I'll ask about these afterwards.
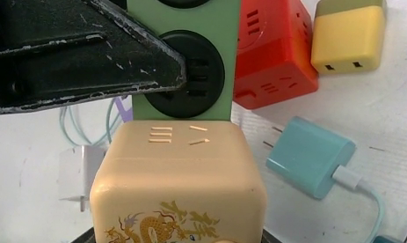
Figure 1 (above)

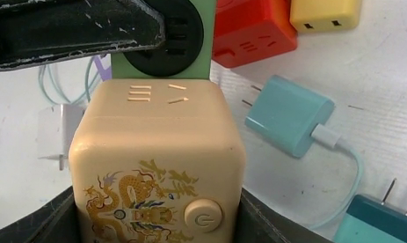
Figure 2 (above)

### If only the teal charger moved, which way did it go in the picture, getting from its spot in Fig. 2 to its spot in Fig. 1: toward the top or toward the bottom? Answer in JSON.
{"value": "toward the bottom"}

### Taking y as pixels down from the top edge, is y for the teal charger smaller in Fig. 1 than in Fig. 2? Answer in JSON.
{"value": "no"}

